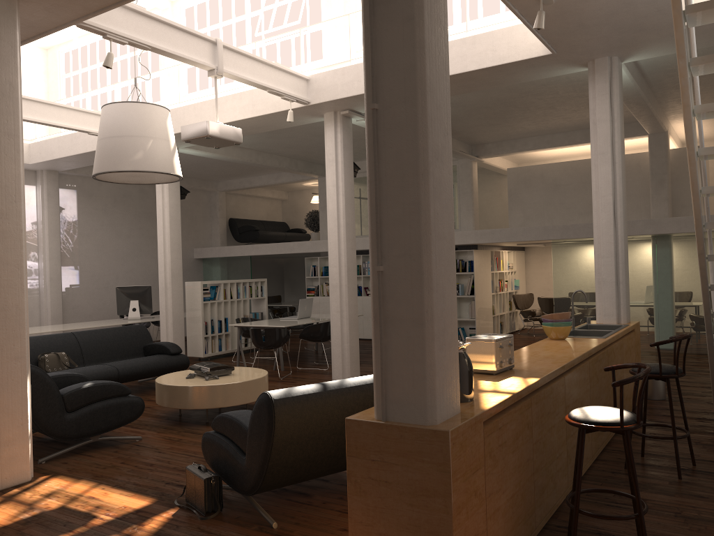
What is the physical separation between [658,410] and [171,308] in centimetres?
1003

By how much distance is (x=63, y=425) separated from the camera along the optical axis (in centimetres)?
704

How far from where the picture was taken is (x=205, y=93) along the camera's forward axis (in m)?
13.8

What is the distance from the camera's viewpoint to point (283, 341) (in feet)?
39.9

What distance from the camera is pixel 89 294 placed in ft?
58.8

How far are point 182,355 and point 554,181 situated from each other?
10.3 meters

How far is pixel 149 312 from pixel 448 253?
46.2ft

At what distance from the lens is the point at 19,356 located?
6.28 meters

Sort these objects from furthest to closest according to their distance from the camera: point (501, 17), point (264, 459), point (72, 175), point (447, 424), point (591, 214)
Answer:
point (72, 175) → point (591, 214) → point (501, 17) → point (264, 459) → point (447, 424)

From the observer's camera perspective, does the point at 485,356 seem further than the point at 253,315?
No

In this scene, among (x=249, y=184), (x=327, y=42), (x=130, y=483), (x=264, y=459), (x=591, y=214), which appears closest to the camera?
(x=264, y=459)

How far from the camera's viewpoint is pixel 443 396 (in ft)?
11.7

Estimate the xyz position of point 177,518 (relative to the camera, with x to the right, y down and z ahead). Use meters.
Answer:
(-1.53, 2.12, 5.26)

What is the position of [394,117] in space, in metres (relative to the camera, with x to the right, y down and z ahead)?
(0.22, -0.87, 3.57)

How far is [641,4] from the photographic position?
7098mm

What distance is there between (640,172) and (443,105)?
1308cm

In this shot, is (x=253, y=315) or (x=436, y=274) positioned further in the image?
(x=253, y=315)

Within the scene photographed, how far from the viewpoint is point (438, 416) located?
351 cm

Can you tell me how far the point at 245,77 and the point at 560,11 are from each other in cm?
465

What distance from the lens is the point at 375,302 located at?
3.66 metres

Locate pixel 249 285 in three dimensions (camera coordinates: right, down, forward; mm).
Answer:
(-2831, 467, 16249)

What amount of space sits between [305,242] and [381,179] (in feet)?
49.8

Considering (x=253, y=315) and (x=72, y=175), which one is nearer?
(x=253, y=315)
